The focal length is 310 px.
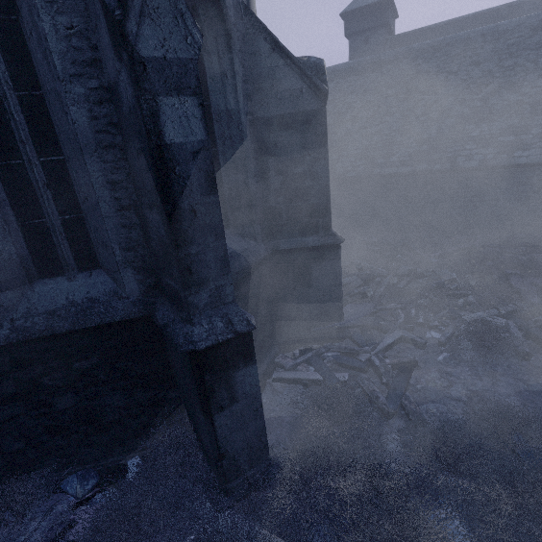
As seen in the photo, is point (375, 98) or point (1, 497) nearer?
point (1, 497)

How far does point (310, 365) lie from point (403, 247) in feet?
25.7

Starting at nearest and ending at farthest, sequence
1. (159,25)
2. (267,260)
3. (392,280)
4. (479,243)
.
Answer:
(159,25) < (267,260) < (392,280) < (479,243)

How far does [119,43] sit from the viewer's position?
2.31 m

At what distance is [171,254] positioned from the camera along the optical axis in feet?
9.56

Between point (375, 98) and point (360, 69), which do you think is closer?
point (375, 98)

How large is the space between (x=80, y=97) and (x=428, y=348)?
6.67 m

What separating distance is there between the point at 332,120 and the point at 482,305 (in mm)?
13402

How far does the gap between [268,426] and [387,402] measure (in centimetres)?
190

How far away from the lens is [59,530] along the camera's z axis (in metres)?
3.49

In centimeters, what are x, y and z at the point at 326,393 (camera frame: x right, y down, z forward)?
(89, 196, 488)

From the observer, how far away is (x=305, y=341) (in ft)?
21.1

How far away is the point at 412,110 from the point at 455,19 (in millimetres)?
18272

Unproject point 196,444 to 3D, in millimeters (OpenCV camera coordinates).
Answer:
(-963, 2257, 4033)

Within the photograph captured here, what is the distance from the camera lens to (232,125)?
16.1 feet

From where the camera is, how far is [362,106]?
1624 cm

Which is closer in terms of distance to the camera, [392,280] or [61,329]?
[61,329]

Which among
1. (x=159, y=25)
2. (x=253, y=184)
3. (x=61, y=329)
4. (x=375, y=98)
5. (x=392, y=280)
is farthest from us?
(x=375, y=98)

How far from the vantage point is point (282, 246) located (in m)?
5.86

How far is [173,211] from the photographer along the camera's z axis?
2690 mm

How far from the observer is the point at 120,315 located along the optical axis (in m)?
3.67

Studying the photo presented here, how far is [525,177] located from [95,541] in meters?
15.4

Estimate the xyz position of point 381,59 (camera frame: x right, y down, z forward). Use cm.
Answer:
(638, -1214, 1743)
